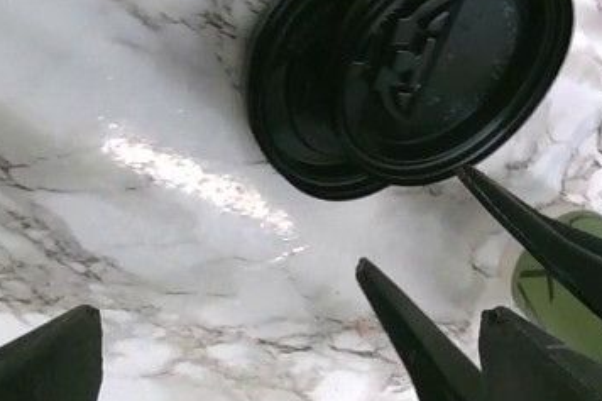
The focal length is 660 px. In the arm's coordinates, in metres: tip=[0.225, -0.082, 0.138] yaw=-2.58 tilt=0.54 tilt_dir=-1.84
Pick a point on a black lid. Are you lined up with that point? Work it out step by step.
Black lid: pixel (455, 41)
Going straight down, the gripper lands at: (163, 132)
Gap right in the picture ≈ 0.097 m
Gap up in the picture ≈ 0.034 m
Picture right, in the arm's axes = (cos(yaw), sin(yaw)) = (cos(-2.58), sin(-2.58)) = (-0.846, -0.533)
Picture up, in the arm's axes = (-sin(yaw), cos(yaw)) = (0.533, -0.846)
Move = gap right · picture right + gap up · picture up = 0.097 · (-0.846, -0.533) + 0.034 · (0.533, -0.846) = (-0.064, -0.080) m
Goal = tip + move = (0.225, -0.082) + (-0.064, -0.080) = (0.161, -0.162) m
Length of the move = √((-0.064)² + (-0.080)²) = 0.102 m
Lined up (within 0.02 m)? 0.102 ≥ 0.02, so no
